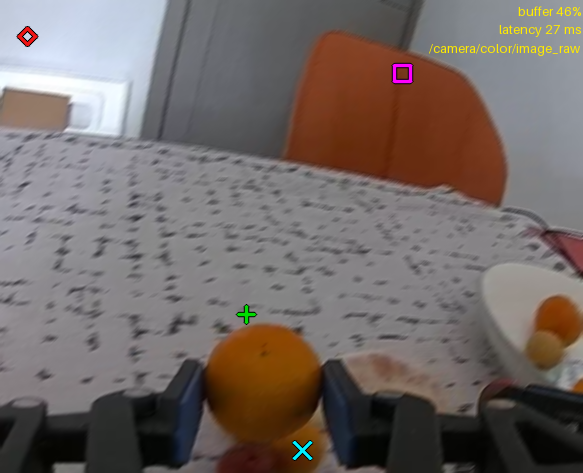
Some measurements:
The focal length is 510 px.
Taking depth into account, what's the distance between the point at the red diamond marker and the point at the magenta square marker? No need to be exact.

1234mm

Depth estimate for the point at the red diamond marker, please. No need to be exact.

1402mm

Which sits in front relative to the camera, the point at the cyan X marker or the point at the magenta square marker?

the point at the cyan X marker

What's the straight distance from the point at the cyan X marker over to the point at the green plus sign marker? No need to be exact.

106mm

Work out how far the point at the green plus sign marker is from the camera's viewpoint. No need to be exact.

284mm

